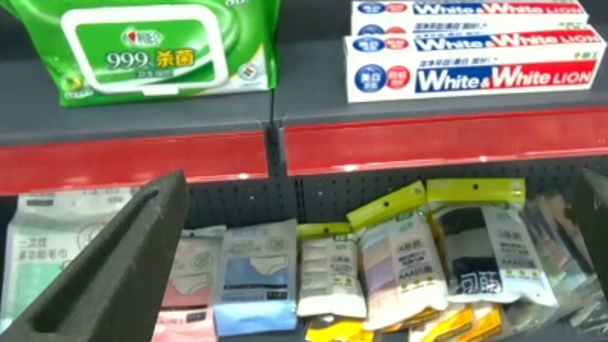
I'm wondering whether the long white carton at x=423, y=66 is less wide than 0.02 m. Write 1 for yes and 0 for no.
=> 0
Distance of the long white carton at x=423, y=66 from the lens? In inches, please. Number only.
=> 15.2
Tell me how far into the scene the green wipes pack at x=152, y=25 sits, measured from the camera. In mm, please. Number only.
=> 365
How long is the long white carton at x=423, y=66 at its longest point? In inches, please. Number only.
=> 7.8
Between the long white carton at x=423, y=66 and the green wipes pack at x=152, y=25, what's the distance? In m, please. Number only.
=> 0.202
